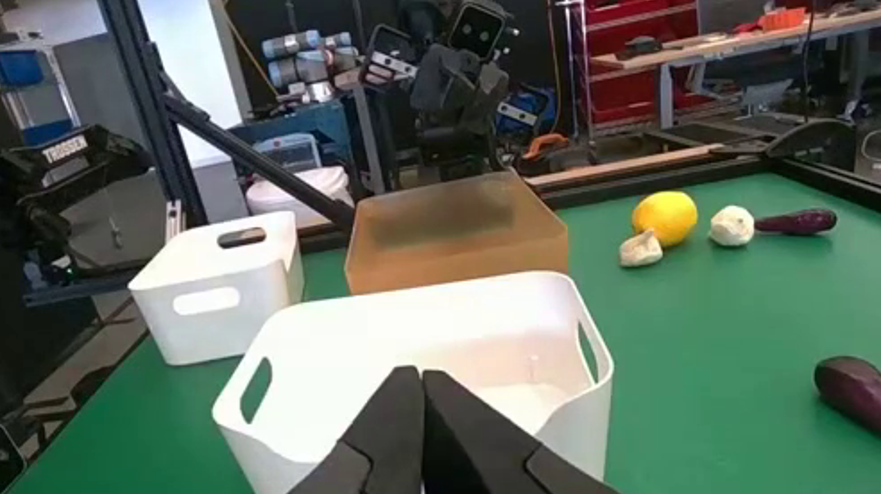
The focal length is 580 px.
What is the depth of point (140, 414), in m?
0.467
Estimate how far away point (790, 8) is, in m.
3.153
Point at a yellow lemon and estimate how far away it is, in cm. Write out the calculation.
Location: (667, 210)
Edge pixels: (639, 203), (691, 228)
Size in pixels = √((691 − 639)² + (228 − 203)²) = 58 px
Actual size ≈ 5.1 cm
Distance = focal length × actual size / size in pixels = 580 × 5.1 / 58 = 51.0 cm
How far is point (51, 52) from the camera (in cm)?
330.1
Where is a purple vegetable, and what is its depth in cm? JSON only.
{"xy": [855, 387], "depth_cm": 30.1}
